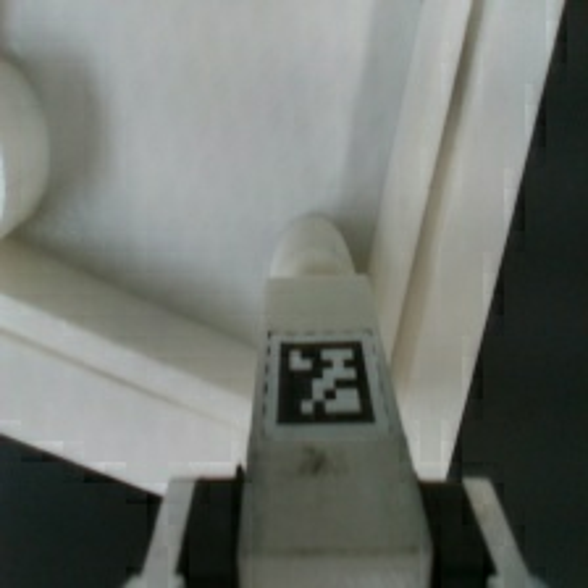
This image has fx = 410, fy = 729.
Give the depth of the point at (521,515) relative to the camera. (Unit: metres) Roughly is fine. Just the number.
0.18

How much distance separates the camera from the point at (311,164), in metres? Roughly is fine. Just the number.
0.15

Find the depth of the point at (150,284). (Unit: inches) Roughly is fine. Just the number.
6

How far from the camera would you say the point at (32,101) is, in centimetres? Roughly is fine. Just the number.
14

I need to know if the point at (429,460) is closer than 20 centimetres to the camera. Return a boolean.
True

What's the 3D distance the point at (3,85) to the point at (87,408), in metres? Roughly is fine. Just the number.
0.06

